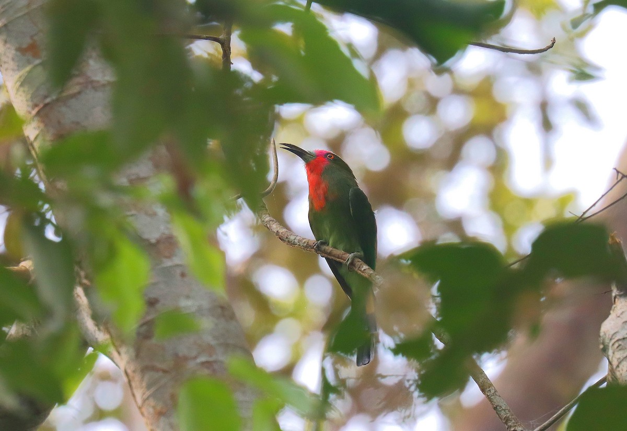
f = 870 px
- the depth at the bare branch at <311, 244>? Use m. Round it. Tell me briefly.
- The range from the camera to the bare branch at <311, 244> is 1.00 m.
